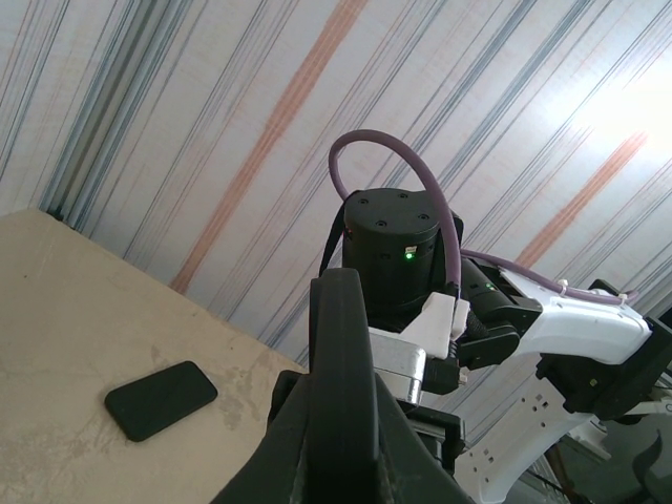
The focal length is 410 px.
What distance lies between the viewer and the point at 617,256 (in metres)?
0.778

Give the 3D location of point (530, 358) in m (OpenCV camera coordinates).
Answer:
(0.416, 0.228, 0.849)

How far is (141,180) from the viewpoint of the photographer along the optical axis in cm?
75.1

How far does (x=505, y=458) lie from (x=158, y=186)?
0.705 metres

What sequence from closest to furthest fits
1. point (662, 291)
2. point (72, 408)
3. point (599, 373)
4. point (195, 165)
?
point (599, 373) → point (72, 408) → point (195, 165) → point (662, 291)

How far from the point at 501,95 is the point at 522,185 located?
0.538 feet

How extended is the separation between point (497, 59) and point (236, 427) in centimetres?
70.5

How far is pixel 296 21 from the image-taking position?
65.6 cm

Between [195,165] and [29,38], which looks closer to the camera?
[29,38]

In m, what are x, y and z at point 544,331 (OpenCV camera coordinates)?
(0.172, 0.066, 0.329)

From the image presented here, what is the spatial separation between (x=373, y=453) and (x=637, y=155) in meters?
0.860

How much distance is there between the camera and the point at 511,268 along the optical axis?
0.352m

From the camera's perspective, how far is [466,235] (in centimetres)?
77.2

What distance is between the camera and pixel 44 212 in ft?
2.389

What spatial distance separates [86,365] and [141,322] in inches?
4.77

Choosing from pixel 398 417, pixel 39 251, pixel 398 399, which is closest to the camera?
pixel 398 417

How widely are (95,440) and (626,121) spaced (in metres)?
0.915

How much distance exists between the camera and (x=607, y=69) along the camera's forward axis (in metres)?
0.667

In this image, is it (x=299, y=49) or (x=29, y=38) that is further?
(x=299, y=49)

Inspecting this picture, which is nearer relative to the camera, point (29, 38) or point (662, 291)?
point (29, 38)

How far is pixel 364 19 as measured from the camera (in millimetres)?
653

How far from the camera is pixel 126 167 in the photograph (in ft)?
2.437

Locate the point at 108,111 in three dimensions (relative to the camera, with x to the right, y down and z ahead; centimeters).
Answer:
(-38.1, -23.5, 69.3)
